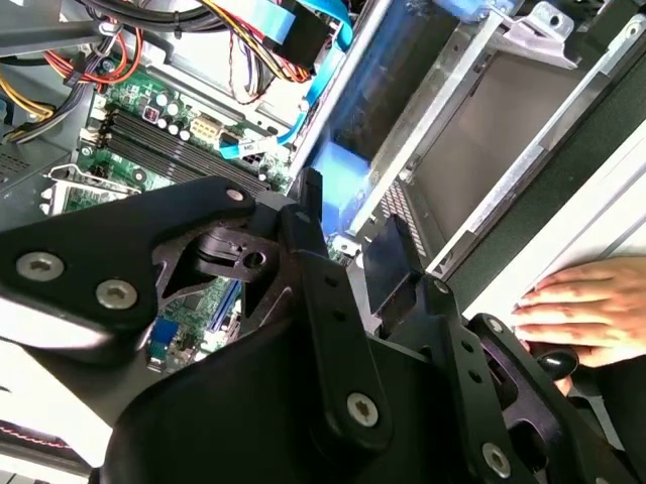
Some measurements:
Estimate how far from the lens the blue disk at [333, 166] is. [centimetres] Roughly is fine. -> 17 cm.
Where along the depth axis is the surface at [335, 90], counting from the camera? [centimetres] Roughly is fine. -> 17 cm.
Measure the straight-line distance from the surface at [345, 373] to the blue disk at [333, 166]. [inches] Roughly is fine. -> 5 in.
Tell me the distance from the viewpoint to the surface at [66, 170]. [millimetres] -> 317 mm.
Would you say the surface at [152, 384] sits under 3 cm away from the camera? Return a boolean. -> False
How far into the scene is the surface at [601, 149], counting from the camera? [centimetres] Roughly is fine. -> 15 cm.
